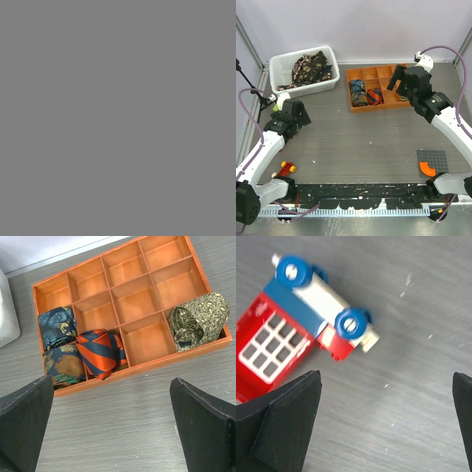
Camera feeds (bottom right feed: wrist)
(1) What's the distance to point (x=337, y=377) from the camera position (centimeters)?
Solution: 27.2 centimetres
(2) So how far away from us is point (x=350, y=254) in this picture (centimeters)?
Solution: 25.9 centimetres
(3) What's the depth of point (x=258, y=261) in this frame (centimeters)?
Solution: 26.8 centimetres
